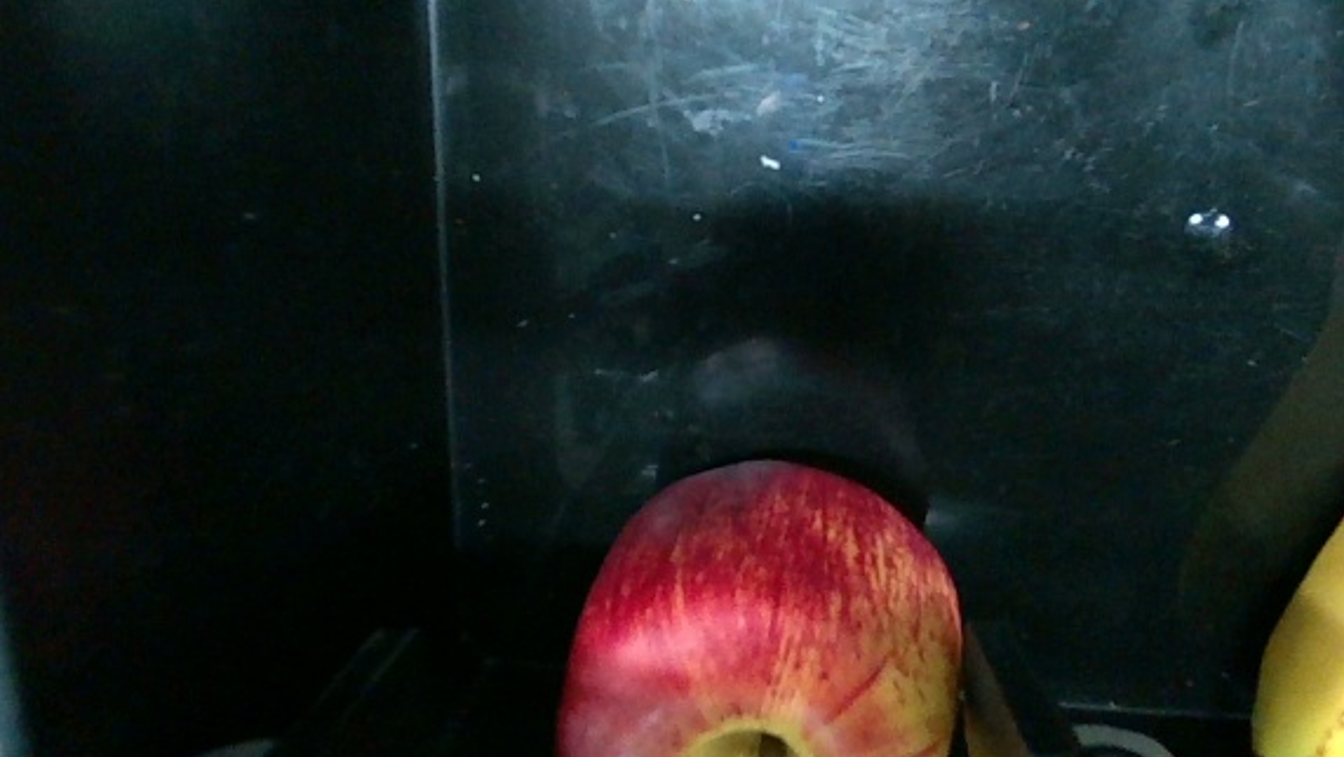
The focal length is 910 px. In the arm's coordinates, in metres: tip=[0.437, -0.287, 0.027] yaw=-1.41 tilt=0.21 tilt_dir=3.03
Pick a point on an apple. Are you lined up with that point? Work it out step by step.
Apple: at (762, 666)
Going straight down, the gripper lands at: (702, 646)
Gap right in the picture ≈ 0.013 m
Gap up in the picture ≈ 0.016 m, ignoring height (the point only appears below the landing spot because of the viewpoint)
Picture right, in the arm's axes = (cos(yaw), sin(yaw)) = (cos(-1.41), sin(-1.41)) = (0.160, -0.987)
Picture up, in the arm's axes = (-sin(yaw), cos(yaw)) = (0.987, 0.160)
Move = gap right × picture right + gap up × picture up = 0.013 × (0.160, -0.987) + 0.016 × (0.987, 0.160) = (0.018, -0.010) m
New position = tip + move = (0.437, -0.287) + (0.018, -0.010) = (0.455, -0.297) m
Distance to move = √(0.018² + (-0.010)²) = 0.021 m
Lined up (within 0.02 m)? 0.021 ≥ 0.02, so no
